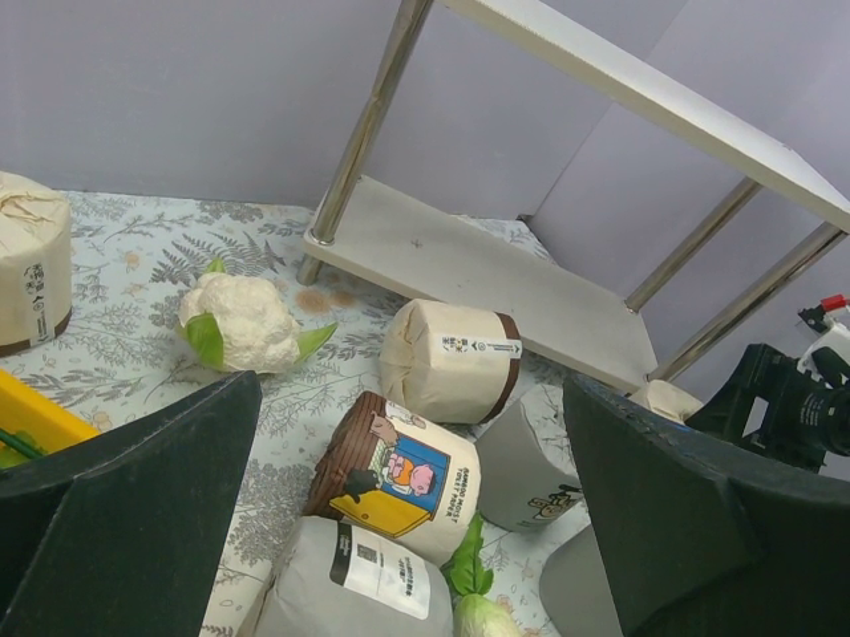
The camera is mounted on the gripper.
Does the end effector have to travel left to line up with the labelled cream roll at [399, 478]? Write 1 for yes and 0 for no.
1

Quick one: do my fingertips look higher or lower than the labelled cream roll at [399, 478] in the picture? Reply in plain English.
The fingertips are higher in the picture.

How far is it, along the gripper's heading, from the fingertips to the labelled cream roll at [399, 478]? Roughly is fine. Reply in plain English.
Estimated 71 mm.

